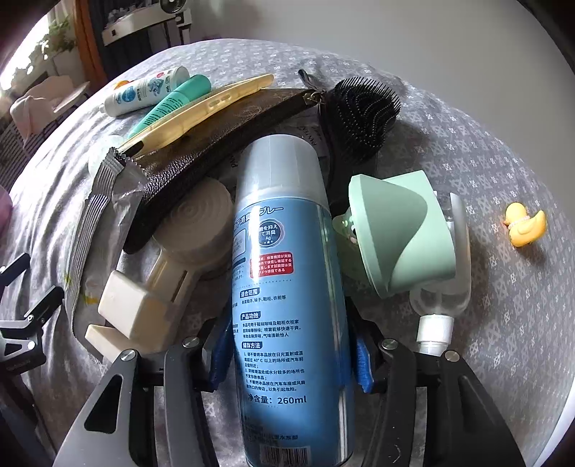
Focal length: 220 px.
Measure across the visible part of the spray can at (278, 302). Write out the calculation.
Physical size ≈ 4.6 cm
Edge pixels: (232, 306), (344, 297)
Apparent size = √((344 − 232)² + (306 − 297)²) = 112 px
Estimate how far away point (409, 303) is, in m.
0.107
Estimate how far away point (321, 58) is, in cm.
24.1
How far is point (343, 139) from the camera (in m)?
0.138
